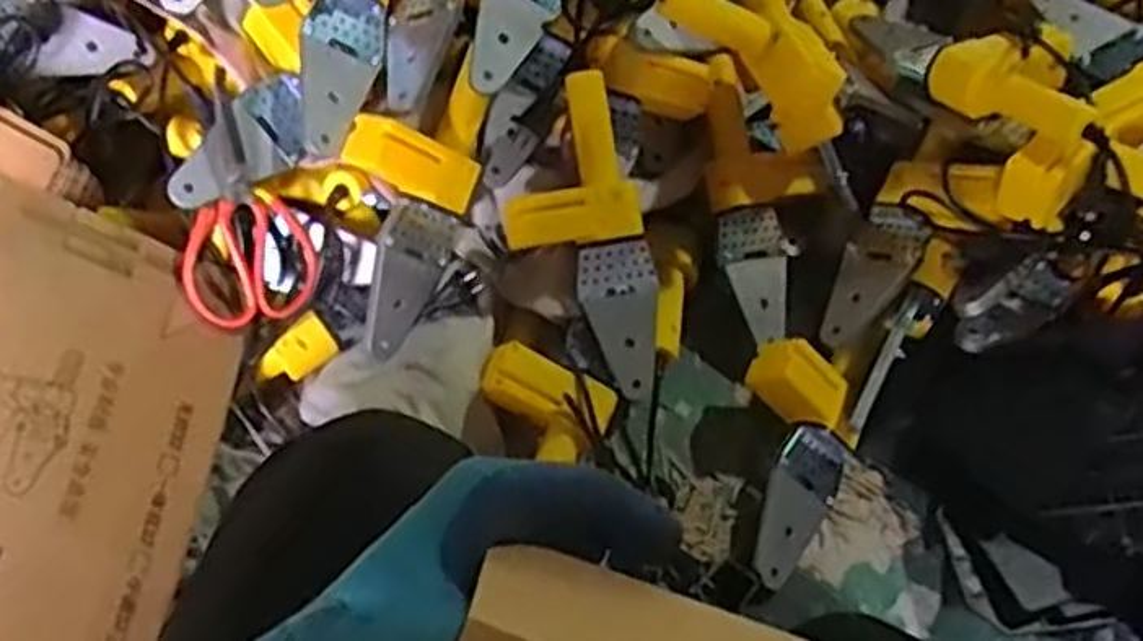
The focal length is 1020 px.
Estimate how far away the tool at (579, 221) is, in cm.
86.4
